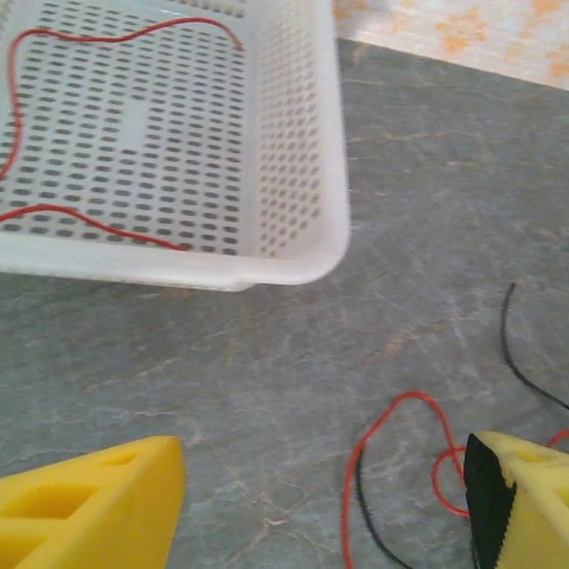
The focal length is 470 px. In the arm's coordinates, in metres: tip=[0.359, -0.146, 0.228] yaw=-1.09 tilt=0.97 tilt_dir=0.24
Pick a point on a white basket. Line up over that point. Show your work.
White basket: pixel (184, 139)
Where the gripper would land: (204, 502)
Error right in the picture ≈ -0.044 m
Error up in the picture ≈ 0.262 m
Picture right, in the arm's axes = (cos(yaw), sin(yaw)) = (cos(-1.09), sin(-1.09)) = (0.462, -0.887)
Picture up, in the arm's axes = (-sin(yaw), cos(yaw)) = (0.887, 0.462)
Move = error right × picture right + error up × picture up = -0.044 × (0.462, -0.887) + 0.262 × (0.887, 0.462) = (0.212, 0.160) m
Goal = tip + move = (0.359, -0.146) + (0.212, 0.160) = (0.571, 0.014) m
Length of the move = √(0.212² + 0.160²) = 0.266 m
Already lined up (within 0.02 m)? 0.266 ≥ 0.02, so no
